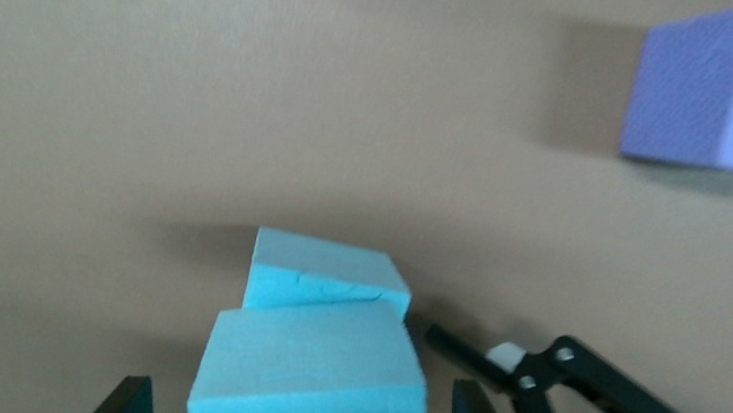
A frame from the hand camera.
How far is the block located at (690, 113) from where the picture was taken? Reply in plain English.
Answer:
Its depth is about 20.1cm.
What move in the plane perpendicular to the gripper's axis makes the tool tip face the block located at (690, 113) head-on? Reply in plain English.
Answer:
Roughly 15.1cm right and 9.2cm up.
